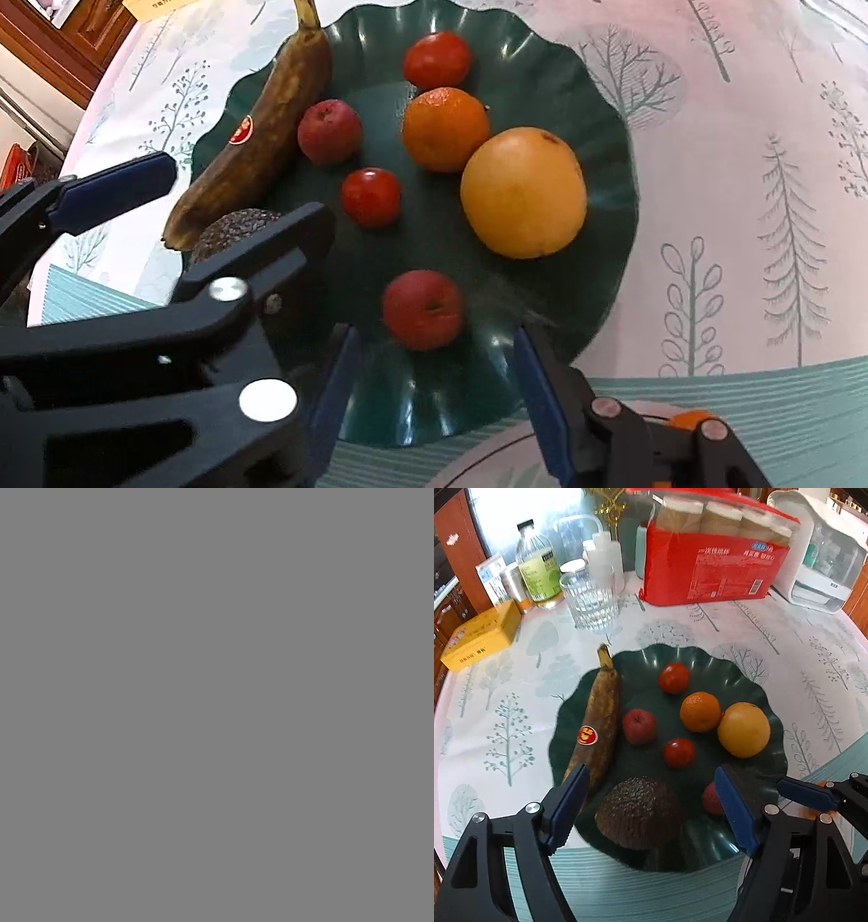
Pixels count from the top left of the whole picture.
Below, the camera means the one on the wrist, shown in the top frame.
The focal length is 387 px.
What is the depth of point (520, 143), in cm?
13.8
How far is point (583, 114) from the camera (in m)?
0.173
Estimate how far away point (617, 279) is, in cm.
14.3
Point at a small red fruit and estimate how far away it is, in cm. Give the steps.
Pixel: (423, 309)
Edge pixels: (419, 270), (426, 351)
Apparent size = sqrt((426 - 419)^2 + (351 - 270)^2) = 81 px
Physical size ≈ 3.2 cm
Depth = focal length * physical size / apparent size = 387 * 3.2 / 81 = 15.3 cm
